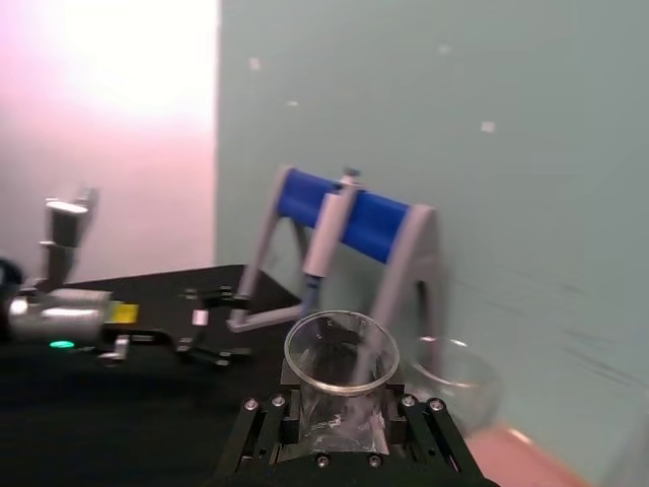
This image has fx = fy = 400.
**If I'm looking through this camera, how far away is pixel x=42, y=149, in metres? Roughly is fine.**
About 0.91 metres.

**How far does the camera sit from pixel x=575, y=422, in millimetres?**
385 millimetres.

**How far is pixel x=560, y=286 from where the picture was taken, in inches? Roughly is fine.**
15 inches from the camera.

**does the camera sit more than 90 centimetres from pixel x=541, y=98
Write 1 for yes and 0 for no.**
0

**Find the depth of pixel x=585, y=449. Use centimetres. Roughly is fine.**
Looks like 38 centimetres.

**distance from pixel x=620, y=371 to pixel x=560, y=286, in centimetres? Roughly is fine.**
~9 centimetres

